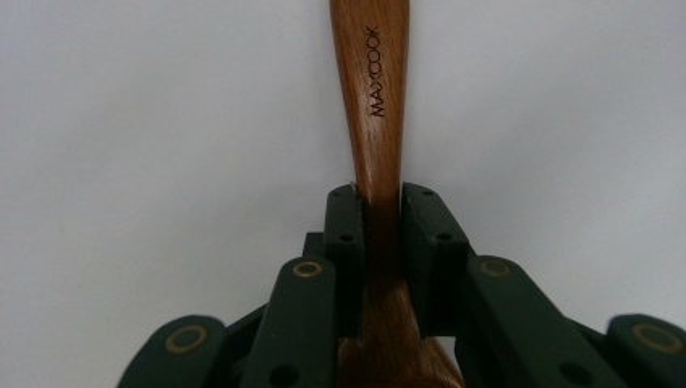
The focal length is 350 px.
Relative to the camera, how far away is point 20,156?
0.365ft

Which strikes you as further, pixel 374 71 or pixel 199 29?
pixel 199 29

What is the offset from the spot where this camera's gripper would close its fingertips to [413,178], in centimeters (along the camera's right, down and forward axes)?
(1.3, -1.2, 0.0)

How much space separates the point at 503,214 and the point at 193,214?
10.1 cm

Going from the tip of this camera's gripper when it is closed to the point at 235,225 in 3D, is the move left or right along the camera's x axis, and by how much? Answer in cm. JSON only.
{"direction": "left", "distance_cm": 4.4}

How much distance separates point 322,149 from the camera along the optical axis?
113mm

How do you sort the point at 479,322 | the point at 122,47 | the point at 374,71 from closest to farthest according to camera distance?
1. the point at 479,322
2. the point at 374,71
3. the point at 122,47

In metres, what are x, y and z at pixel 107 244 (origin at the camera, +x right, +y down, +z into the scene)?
(-0.076, 0.016, 0.112)

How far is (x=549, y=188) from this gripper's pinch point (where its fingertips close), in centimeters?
5.9

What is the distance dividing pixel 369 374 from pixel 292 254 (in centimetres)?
4.3

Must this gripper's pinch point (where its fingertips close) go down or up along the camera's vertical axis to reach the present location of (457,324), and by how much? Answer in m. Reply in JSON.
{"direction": "down", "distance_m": 0.021}

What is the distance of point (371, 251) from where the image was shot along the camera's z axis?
0.09m

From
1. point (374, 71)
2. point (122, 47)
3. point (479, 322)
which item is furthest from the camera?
point (122, 47)

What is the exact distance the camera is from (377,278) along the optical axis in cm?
9.1

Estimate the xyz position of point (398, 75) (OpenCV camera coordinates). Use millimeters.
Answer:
(14, -30, 89)

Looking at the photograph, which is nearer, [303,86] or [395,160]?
[395,160]

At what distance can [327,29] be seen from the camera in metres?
0.11

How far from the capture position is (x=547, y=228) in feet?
0.38

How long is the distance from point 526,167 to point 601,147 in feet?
0.08

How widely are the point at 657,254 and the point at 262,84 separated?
0.14m

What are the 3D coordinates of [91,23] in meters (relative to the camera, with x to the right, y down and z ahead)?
(-0.080, -0.054, 0.111)

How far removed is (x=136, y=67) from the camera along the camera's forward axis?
11.1 cm

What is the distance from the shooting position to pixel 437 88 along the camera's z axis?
113 mm

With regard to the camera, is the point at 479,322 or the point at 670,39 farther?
the point at 670,39

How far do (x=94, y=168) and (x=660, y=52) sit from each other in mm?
187

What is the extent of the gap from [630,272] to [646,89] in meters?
0.06

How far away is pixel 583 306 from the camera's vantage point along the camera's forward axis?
0.12 m
